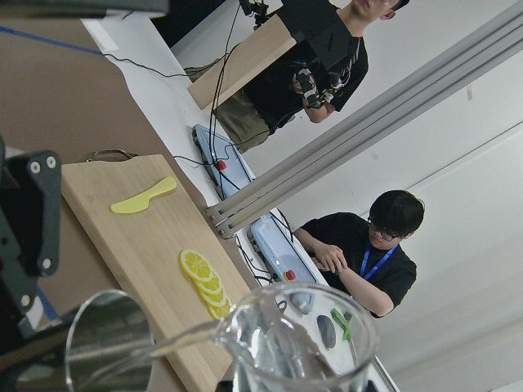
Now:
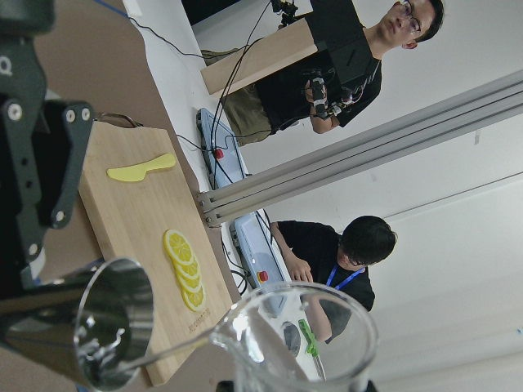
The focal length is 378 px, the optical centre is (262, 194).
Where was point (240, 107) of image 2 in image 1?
[234, 114]
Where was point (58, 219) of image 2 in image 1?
[45, 267]
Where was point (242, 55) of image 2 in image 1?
[224, 64]
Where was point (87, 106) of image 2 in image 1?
[51, 154]
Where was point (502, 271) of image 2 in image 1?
out of view
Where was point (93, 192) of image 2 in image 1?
[100, 230]
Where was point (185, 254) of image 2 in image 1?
[203, 271]
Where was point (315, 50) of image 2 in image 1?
[294, 42]
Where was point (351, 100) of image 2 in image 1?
[341, 83]
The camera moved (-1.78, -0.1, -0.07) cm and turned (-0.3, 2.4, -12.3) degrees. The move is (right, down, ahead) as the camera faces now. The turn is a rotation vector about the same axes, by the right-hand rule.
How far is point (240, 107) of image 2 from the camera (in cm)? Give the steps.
Same point in image 1: (234, 114)
Lens distortion: small
Corrected for the turn = (234, 114) rotated by (0.3, -2.4, 12.3) degrees = (236, 106)
Parallax in x = 236 - 240 = -4 px, too small to triangulate
Depth ≈ 163.6 cm
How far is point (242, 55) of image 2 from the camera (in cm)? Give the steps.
Same point in image 1: (224, 64)
Lens distortion: small
Corrected for the turn = (224, 64) rotated by (0.3, -2.4, 12.3) degrees = (237, 54)
Parallax in x = 237 - 242 = -5 px, too small to triangulate
Depth ≈ 124.6 cm
